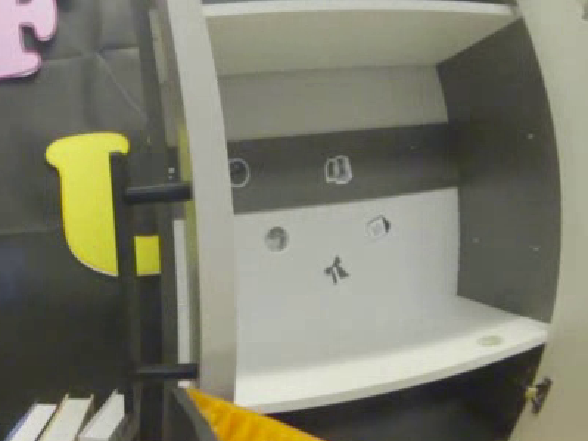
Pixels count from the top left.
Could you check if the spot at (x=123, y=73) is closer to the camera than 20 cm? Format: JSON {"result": false}
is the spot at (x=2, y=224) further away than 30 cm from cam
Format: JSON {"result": true}
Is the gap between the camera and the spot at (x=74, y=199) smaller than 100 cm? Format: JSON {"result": true}
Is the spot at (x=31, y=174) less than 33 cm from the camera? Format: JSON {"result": false}
